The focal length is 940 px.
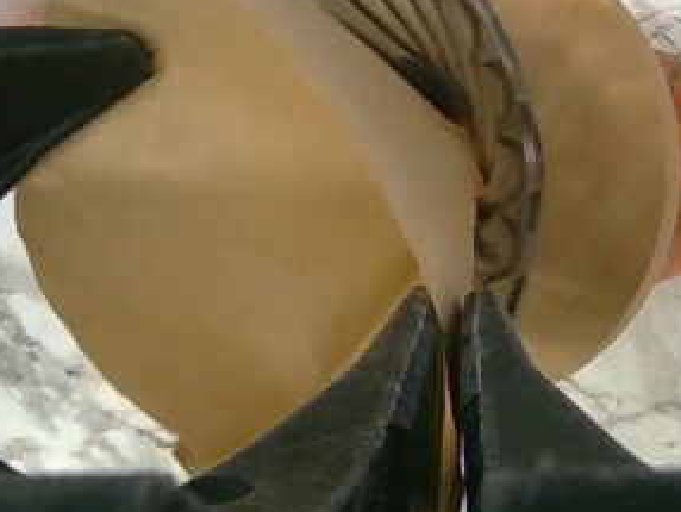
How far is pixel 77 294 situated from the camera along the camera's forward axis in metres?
0.195

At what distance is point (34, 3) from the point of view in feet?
1.031

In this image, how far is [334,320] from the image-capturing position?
0.164m

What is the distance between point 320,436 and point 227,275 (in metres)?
0.089

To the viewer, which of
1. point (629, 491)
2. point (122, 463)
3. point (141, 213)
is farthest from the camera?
point (122, 463)

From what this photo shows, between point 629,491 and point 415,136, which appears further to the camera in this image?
point 415,136

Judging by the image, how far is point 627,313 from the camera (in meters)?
0.205

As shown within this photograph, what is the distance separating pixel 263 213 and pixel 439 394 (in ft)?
0.253

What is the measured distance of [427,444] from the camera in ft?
0.286

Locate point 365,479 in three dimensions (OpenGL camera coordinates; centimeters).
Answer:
(0.2, -1.8, -7.8)

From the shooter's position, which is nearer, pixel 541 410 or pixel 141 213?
pixel 541 410

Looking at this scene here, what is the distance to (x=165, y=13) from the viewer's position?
6.69 inches

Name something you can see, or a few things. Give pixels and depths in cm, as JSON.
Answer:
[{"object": "brown paper coffee filter", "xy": [222, 205], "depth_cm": 17.5}, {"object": "wooden collar", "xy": [591, 158], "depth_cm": 20.5}]

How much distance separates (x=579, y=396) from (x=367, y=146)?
0.241m

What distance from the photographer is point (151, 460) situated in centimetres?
51.4

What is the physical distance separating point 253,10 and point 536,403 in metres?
0.091

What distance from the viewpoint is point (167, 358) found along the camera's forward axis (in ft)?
0.605

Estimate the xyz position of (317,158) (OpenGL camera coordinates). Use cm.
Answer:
(-0.4, 1.7, -16.0)
